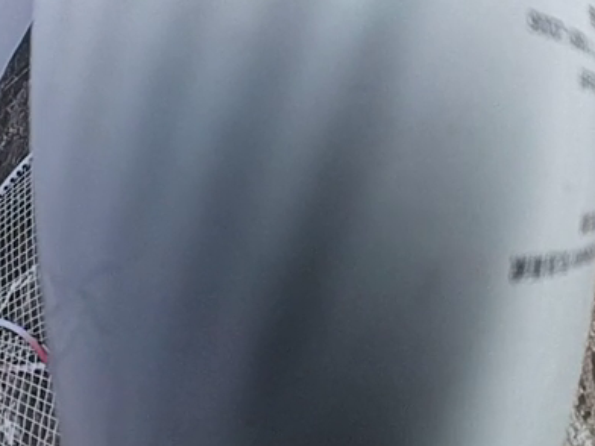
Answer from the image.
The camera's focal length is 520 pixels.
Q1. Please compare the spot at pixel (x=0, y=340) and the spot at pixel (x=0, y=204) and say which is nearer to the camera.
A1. the spot at pixel (x=0, y=340)

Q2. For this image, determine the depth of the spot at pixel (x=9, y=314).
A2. about 0.356 metres

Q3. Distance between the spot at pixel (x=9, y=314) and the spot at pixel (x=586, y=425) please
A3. about 0.386 metres

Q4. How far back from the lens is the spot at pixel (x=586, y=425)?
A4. about 0.188 metres

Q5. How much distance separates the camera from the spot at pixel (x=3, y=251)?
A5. about 0.387 metres

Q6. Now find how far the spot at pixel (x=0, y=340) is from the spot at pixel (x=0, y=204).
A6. about 0.130 metres

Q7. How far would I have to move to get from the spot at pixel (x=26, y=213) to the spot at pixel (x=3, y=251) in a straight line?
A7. about 0.038 metres

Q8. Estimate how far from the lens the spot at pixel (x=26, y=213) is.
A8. about 0.389 metres

